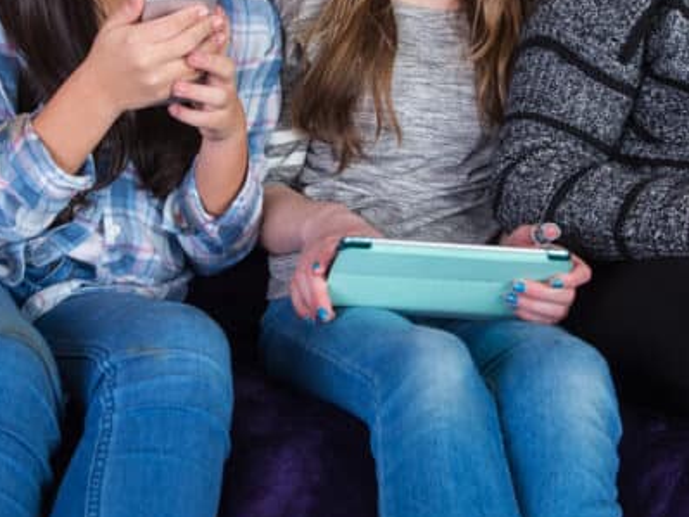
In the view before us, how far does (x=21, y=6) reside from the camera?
137 cm

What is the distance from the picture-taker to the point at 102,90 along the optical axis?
49.9 inches

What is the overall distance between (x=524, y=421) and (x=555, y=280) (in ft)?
0.45

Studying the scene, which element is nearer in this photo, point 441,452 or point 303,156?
point 441,452

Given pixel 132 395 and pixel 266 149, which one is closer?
pixel 132 395

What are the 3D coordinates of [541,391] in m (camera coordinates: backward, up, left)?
(-1.26, -0.11, -0.17)

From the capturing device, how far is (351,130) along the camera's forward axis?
1515mm

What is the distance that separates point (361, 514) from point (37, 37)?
0.55 metres

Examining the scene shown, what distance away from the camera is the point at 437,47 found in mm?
1547

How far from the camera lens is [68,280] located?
142 centimetres

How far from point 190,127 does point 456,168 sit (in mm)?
294

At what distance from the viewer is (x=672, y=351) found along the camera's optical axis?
1.33 m

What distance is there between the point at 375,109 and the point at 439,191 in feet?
0.37

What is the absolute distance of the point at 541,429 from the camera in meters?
1.23

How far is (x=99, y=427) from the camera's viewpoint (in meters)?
1.19

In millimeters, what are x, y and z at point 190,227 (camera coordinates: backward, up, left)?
(-1431, 31, 153)

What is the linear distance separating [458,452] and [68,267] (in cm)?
48

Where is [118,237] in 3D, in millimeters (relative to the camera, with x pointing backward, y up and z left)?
(-1429, 21, 225)

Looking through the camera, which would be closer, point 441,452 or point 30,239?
point 441,452

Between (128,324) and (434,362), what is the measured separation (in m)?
0.28

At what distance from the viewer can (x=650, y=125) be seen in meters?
1.50
